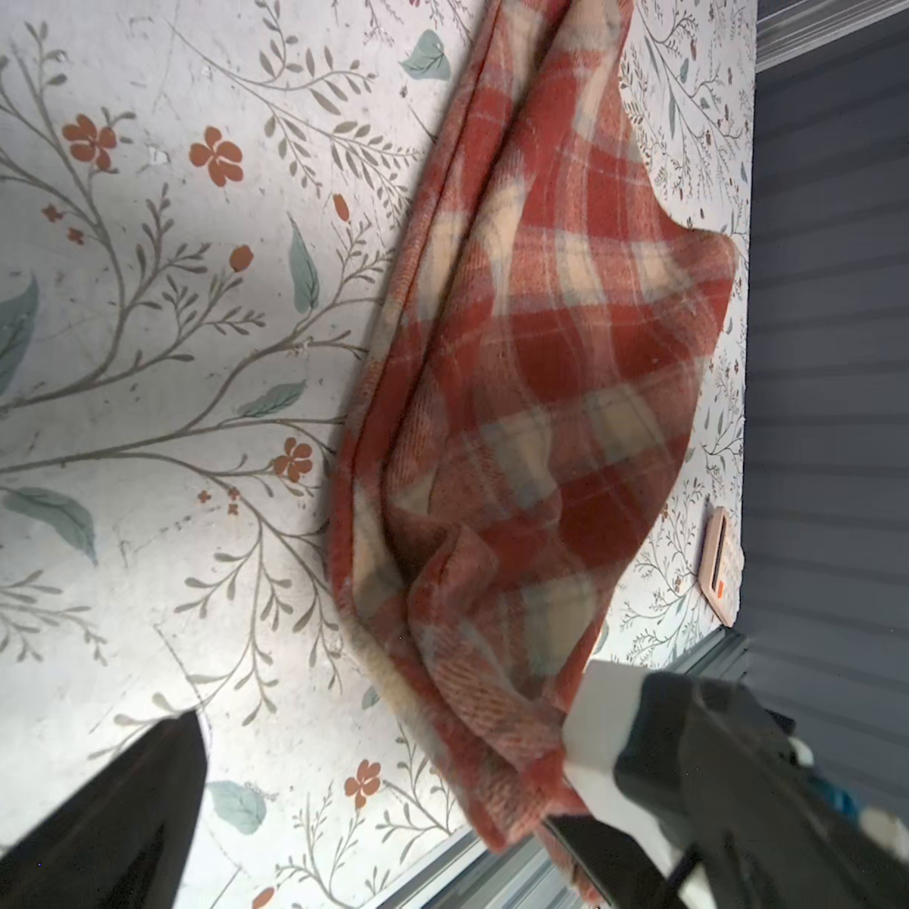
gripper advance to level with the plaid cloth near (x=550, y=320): 22 centimetres.
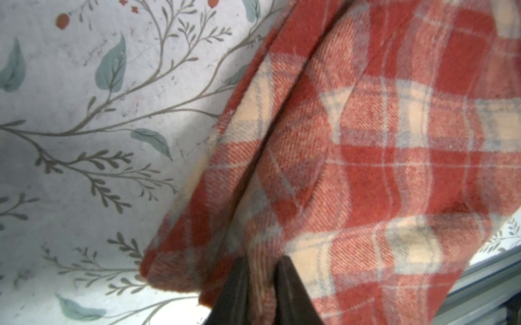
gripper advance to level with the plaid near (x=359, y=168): 5 centimetres.
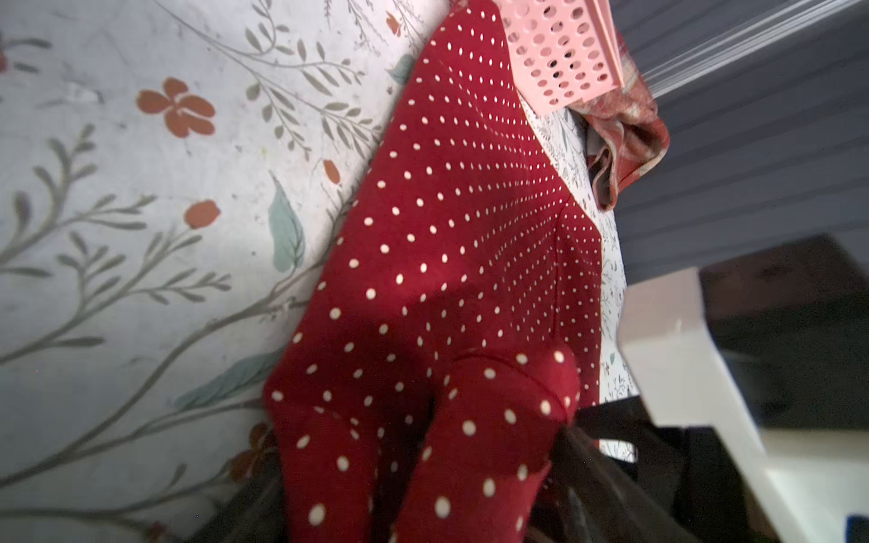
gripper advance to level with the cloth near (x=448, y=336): 5 centimetres.
